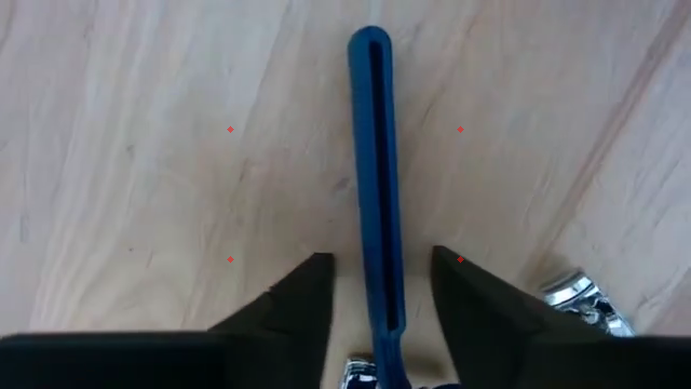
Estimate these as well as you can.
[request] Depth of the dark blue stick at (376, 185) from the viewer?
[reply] That's 88 millimetres.
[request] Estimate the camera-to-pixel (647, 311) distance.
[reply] The camera is 98 millimetres from pixel (647, 311).
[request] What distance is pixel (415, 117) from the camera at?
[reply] Its depth is about 85 millimetres.
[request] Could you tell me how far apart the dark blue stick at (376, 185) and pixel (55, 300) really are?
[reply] 100 millimetres or so.
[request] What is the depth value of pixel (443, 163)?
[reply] Depth: 88 millimetres.
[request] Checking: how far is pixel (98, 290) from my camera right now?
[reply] Maybe 101 millimetres.
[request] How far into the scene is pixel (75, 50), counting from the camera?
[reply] 83 millimetres.
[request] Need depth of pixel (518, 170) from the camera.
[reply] It's roughly 88 millimetres from the lens.
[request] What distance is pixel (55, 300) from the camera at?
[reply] 102 millimetres or so.
